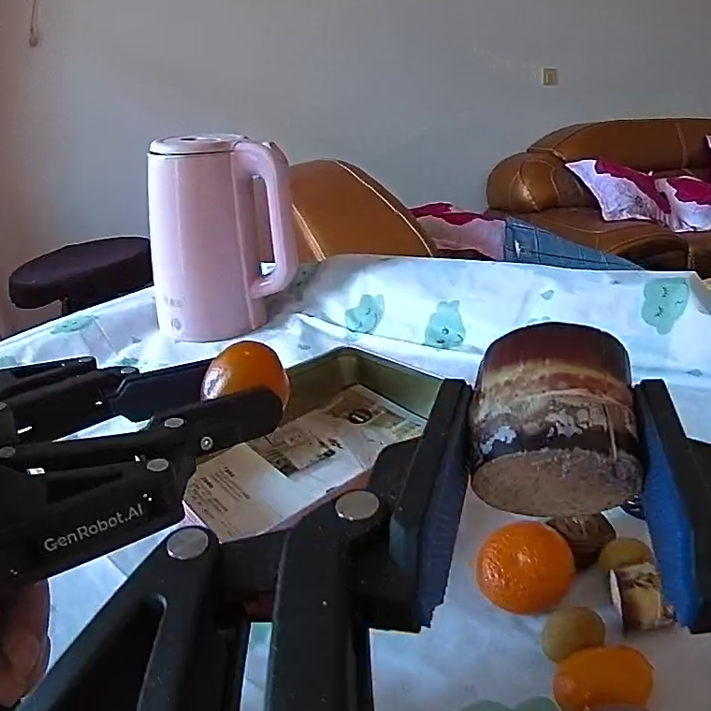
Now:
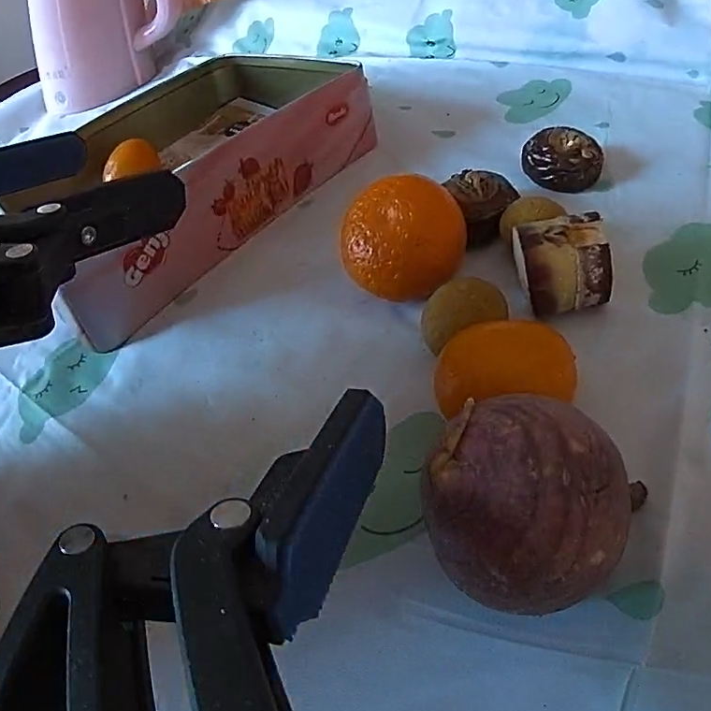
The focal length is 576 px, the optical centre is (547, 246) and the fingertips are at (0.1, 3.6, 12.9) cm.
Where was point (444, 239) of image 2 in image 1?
[560, 576]
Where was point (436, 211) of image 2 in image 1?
[553, 555]
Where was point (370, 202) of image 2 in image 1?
[502, 545]
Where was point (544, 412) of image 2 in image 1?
out of view
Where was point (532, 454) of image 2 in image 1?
out of view
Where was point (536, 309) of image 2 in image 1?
[626, 628]
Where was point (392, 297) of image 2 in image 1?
[516, 611]
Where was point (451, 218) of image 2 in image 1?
[564, 558]
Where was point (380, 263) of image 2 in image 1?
[510, 591]
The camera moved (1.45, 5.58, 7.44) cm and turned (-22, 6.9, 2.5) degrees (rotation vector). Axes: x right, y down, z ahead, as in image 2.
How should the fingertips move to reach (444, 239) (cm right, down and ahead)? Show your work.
Match in image 1: (560, 576)
Lens distortion: too large to triangulate
Depth ≈ 19.6 cm
Right of the camera = (x − centre x) × depth ÷ focal length = (444 − 547) × 19.6 ÷ 576 = -3.5 cm
Down from the camera = (y − centre y) × depth ÷ focal length = (239 − 246) × 19.6 ÷ 576 = -0.2 cm
From the fingertips = (right, down, depth) − fingertips = (-3.5, -0.2, 19.6) − (0.1, 3.6, 12.9) = (-3.6, -3.8, 6.7) cm
Between the fingers? no
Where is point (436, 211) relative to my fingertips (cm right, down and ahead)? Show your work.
Match in image 1: (553, 555)
Lens distortion: too large to triangulate
Depth ≈ 19.5 cm
Right of the camera = (x − centre x) × depth ÷ focal length = (436 − 547) × 19.5 ÷ 576 = -3.8 cm
Down from the camera = (y − centre y) × depth ÷ focal length = (211 − 246) × 19.5 ÷ 576 = -1.2 cm
From the fingertips = (right, down, depth) − fingertips = (-3.8, -1.2, 19.5) − (0.1, 3.6, 12.9) = (-3.9, -4.8, 6.6) cm
Between the fingers? no
